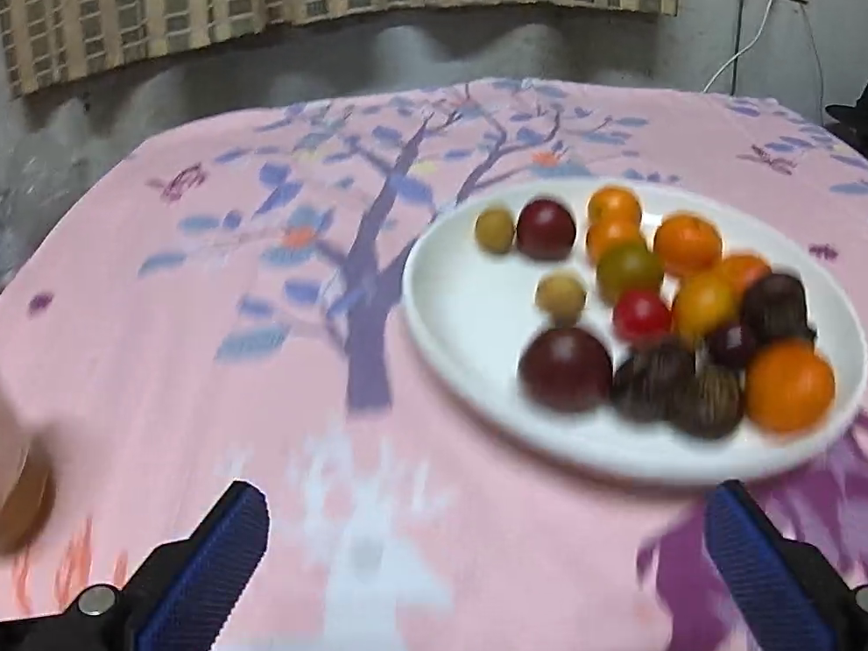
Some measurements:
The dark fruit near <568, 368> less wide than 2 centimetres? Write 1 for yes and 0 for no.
0
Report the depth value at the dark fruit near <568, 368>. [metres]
Depth: 0.220 metres.
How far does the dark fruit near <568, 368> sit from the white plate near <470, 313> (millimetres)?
Estimated: 89 millimetres.
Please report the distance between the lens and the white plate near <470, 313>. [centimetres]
It's 29.4 centimetres away.
